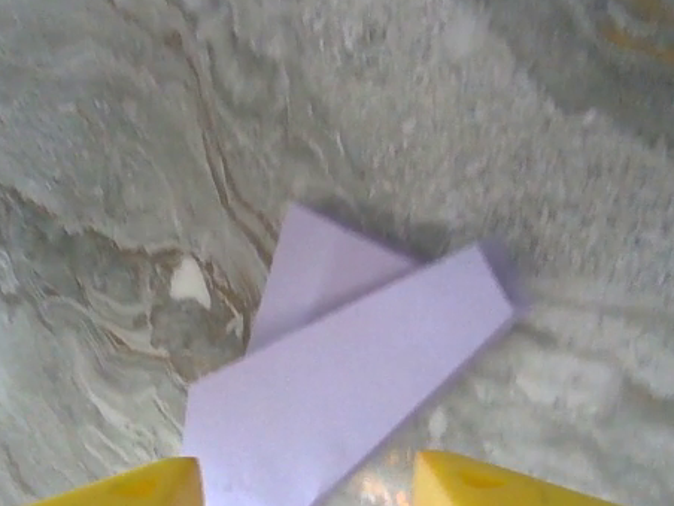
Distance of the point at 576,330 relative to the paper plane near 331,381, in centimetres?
Close to 7.0 cm.
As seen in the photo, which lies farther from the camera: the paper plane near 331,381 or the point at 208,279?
The point at 208,279, I'd say.
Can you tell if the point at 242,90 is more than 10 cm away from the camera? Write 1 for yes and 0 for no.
1
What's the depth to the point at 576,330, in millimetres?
About 147 mm.
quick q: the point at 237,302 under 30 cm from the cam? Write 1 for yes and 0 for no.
1
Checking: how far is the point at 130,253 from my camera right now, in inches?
9.3 in.
